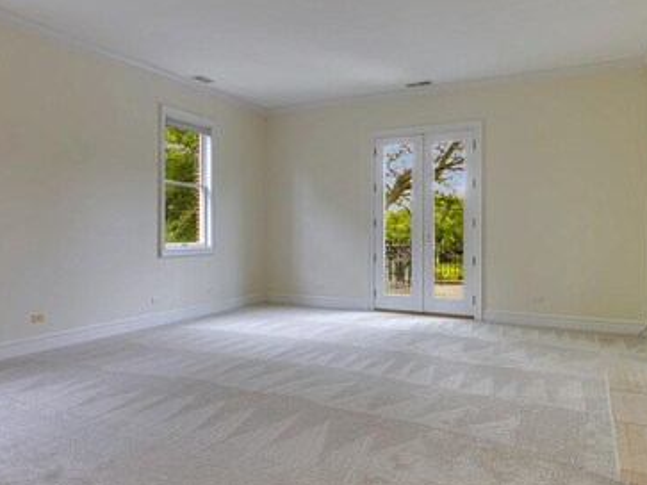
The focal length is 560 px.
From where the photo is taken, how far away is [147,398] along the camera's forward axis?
3.64 metres

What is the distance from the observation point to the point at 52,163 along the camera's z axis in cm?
503

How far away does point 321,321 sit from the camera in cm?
686

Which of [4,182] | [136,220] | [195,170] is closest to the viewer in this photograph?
[4,182]

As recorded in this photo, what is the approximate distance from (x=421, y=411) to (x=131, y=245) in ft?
12.2

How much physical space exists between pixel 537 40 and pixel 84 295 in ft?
16.7

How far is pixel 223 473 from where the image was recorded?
2621 millimetres

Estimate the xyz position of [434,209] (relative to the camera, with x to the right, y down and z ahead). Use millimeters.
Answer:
(1389, -435, 7385)

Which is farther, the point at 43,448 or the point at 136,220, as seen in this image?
the point at 136,220

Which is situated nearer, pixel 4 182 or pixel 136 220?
pixel 4 182

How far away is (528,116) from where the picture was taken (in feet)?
22.6

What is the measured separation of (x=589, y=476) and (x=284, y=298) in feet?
19.4

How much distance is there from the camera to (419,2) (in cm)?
457

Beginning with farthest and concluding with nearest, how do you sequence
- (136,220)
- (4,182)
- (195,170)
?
(195,170)
(136,220)
(4,182)

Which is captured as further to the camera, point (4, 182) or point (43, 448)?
point (4, 182)

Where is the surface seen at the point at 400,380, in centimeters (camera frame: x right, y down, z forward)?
(55, 102, 430)

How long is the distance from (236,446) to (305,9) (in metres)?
3.48

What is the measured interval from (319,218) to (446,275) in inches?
75.7

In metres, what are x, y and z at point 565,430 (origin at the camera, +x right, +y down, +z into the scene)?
(1.34, 1.05, 3.35)

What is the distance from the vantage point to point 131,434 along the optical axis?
120 inches

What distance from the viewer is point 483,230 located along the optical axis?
712 centimetres

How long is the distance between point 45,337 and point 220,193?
10.3ft

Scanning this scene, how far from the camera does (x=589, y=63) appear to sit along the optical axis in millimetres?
6430
